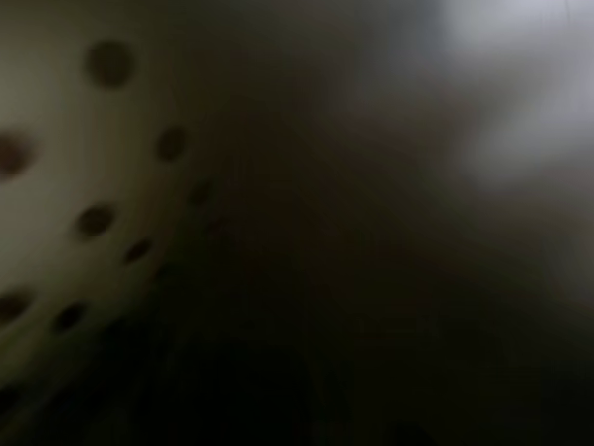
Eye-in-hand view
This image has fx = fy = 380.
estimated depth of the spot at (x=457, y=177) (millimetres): 72
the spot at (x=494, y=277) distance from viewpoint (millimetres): 69
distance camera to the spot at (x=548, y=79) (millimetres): 72
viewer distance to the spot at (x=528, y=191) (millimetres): 74
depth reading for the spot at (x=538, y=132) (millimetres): 71
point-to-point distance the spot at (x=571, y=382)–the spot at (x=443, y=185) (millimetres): 36
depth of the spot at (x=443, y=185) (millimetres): 71
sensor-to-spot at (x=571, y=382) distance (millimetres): 57
